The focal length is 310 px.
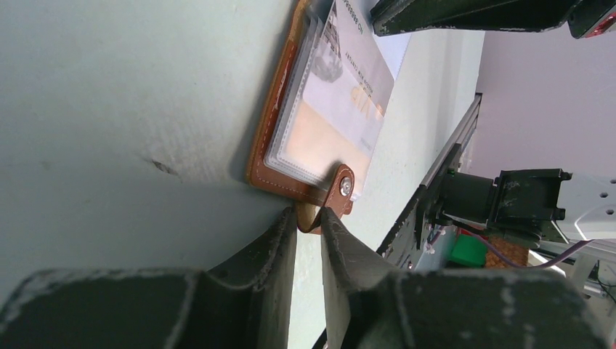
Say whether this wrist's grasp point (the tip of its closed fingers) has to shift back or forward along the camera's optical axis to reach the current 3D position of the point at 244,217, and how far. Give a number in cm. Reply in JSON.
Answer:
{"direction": "back", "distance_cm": 2.2}

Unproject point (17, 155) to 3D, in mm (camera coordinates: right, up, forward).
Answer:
(-61, 4, 65)

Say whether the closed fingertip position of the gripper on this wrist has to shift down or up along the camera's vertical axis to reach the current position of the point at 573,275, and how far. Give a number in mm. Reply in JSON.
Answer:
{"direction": "down", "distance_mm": 241}

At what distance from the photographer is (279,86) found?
0.120m

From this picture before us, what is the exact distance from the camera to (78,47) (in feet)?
0.227

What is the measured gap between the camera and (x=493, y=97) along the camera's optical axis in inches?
25.03

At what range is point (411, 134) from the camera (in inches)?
11.72

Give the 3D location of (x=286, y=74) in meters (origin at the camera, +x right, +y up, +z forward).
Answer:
(-0.009, 0.039, 0.121)

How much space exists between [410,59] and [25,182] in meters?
0.254

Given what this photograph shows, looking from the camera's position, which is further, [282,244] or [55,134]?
[282,244]

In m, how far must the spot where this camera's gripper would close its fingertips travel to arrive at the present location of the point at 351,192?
0.032

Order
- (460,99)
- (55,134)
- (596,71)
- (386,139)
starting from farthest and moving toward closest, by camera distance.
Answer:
(596,71) → (460,99) → (386,139) → (55,134)

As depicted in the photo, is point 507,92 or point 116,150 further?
point 507,92

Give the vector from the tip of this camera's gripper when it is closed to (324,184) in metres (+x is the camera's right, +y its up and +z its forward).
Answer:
(0.009, 0.013, 0.004)

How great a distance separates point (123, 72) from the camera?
7.8 centimetres

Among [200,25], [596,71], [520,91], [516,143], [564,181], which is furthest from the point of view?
[516,143]

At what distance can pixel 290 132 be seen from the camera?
0.122 m

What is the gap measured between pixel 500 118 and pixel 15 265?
755 mm

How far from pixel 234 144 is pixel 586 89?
2.260 ft

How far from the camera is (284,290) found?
9.6 centimetres

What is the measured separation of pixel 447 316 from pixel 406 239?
0.350 meters

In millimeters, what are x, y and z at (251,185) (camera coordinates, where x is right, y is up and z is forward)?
(-24, -4, 127)

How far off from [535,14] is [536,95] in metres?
0.574

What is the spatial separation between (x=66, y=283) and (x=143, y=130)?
6.1cm

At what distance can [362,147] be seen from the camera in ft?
0.586

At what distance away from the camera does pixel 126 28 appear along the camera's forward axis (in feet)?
0.251

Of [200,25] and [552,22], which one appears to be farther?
[552,22]
